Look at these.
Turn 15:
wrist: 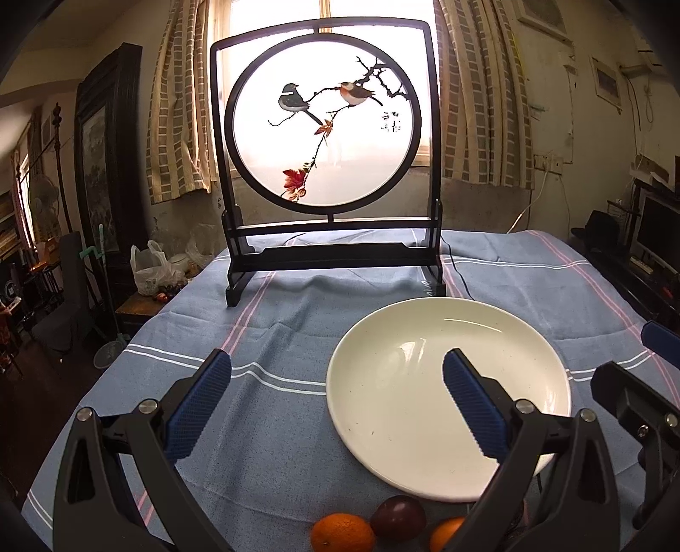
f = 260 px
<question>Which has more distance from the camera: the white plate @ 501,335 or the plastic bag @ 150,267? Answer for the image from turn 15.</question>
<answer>That would be the plastic bag.</answer>
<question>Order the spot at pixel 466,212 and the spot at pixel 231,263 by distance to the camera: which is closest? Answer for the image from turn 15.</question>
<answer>The spot at pixel 231,263 is closest.</answer>
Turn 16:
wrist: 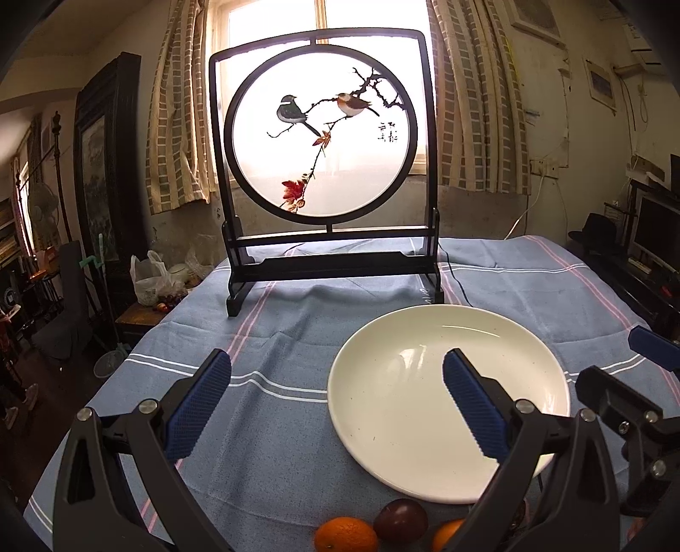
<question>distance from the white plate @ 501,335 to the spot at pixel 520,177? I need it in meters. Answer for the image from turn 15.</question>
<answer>Looks like 0.837 m.</answer>
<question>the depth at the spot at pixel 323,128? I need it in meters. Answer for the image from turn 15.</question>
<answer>The spot at pixel 323,128 sits about 0.344 m away.</answer>
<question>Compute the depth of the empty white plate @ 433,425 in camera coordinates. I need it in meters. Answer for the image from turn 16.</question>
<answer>Around 0.206 m.</answer>
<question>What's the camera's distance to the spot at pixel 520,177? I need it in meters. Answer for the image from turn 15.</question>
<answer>It's roughly 0.764 m from the lens.</answer>
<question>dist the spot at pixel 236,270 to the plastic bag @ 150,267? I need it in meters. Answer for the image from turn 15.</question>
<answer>Estimated: 0.838 m.</answer>
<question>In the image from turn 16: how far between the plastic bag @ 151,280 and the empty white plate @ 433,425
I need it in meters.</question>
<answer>The distance is about 1.181 m.</answer>
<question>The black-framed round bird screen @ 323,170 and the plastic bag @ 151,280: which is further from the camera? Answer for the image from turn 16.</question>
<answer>The plastic bag is deeper.</answer>
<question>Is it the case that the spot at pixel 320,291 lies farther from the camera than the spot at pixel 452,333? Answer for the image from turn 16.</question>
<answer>Yes.</answer>
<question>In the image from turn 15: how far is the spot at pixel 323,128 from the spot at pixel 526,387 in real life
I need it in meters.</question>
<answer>Looks like 0.433 m.</answer>
